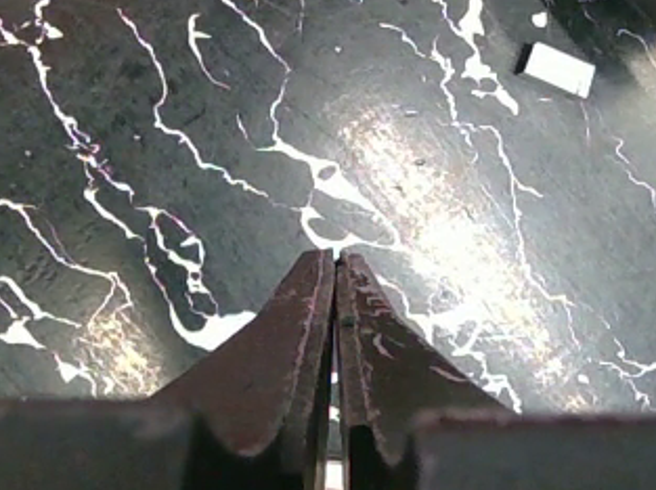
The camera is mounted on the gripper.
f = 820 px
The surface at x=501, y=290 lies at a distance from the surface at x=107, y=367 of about 140 millimeters.
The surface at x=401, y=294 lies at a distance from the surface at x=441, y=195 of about 38 millimeters.
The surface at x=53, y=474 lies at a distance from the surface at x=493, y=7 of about 284 millimeters.
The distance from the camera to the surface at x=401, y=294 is 293 millimeters.
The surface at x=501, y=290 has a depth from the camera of 298 millimeters.
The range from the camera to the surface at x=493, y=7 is 291 millimeters.
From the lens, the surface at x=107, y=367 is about 281 millimeters away.
